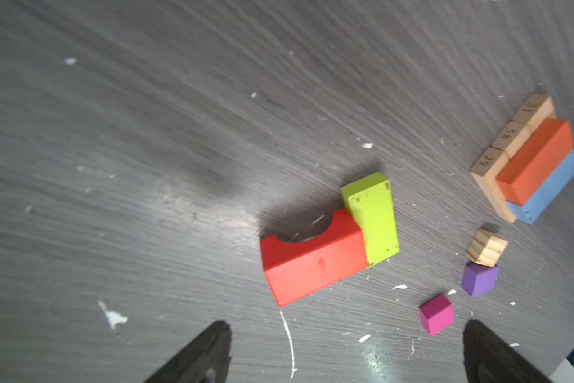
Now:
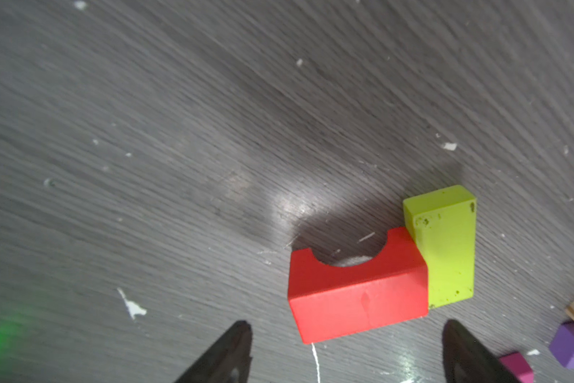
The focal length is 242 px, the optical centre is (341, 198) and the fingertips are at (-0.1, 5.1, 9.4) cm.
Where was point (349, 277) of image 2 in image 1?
[307, 247]
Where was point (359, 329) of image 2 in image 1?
[320, 286]
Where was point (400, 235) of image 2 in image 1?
[341, 213]
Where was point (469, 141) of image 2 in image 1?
[380, 140]
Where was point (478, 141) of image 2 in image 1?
[385, 140]
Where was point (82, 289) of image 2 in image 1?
[60, 308]
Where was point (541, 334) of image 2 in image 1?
[454, 276]
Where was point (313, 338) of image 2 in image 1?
[287, 300]
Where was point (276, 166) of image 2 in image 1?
[241, 173]
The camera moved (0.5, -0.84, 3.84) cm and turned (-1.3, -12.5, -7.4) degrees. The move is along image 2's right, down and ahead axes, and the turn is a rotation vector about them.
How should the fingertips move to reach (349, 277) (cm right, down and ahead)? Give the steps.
Match in image 1: (307, 247)
Lens distortion: small
Corrected for the turn = (307, 247) rotated by (1.3, 12.5, 7.4) degrees = (354, 240)
Disparity in y = 240 − 277 = -37 px
Pixels from centre = 240 − 198 = 42 px
Depth = (focal length × move down − pixels from centre × move ahead) ÷ disparity = (242 × (-0.84) − 42 × 3.84) ÷ (-37) = (-203.28 − 161.28) ÷ (-37) = -364.56 ÷ (-37) = 9.9 cm
Right of the camera ≈ 0.3 cm
Down from the camera ≈ 3.0 cm
From the fingertips = (right, down, depth) − fingertips = (0.3, 3.0, 9.9) − (-0.1, 5.1, 9.4) = (0.4, -2.1, 0.5) cm
Between the fingers? maybe
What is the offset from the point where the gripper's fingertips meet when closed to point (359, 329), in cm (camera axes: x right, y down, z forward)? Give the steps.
Match in image 1: (320, 286)
Lens distortion: small
Corrected for the turn = (320, 286) rotated by (1.3, 12.5, 7.4) degrees = (362, 280)
Disparity in y = 280 − 329 = -49 px
Pixels from centre = 280 − 198 = 82 px
Depth = (focal length × move down − pixels from centre × move ahead) ÷ disparity = (242 × (-0.84) − 82 × 3.84) ÷ (-49) = (-203.28 − 314.88) ÷ (-49) = -518.16 ÷ (-49) = 10.6 cm
Right of the camera ≈ 0.8 cm
Down from the camera ≈ 5.4 cm
From the fingertips = (right, down, depth) − fingertips = (0.8, 5.4, 10.6) − (-0.1, 5.1, 9.4) = (0.9, 0.3, 1.2) cm
Between the fingers? maybe
